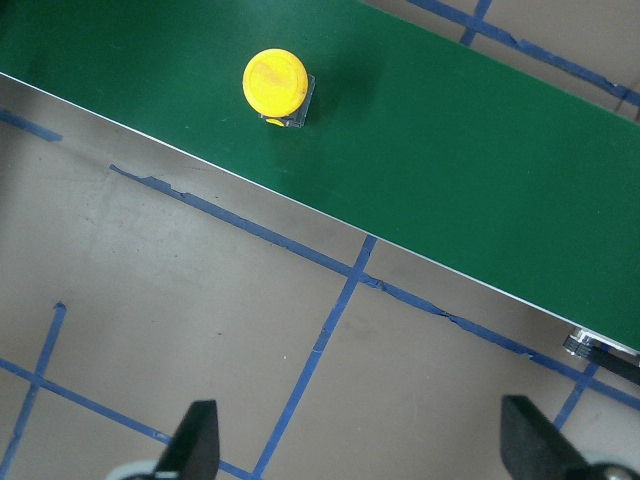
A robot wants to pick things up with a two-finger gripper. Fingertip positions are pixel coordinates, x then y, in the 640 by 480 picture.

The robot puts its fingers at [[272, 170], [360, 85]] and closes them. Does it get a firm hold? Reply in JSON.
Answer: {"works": false, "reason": "slips"}

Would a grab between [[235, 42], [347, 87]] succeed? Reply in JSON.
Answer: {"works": true}

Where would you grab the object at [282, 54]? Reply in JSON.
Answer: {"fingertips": [[250, 124], [315, 54]]}

